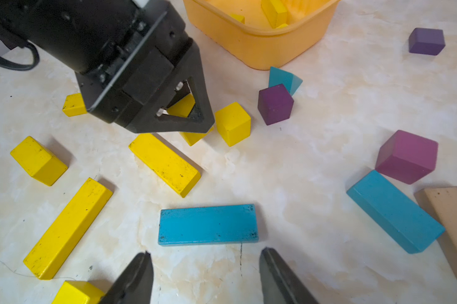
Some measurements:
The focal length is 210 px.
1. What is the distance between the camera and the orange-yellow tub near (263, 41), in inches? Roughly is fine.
Approximately 10 inches
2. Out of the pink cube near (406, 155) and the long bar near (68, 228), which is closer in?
The pink cube
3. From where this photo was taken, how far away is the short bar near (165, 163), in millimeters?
Approximately 231 millimeters
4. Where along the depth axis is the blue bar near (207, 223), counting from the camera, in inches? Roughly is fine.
Approximately 8 inches
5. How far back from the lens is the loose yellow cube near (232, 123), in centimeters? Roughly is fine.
Approximately 23 centimeters
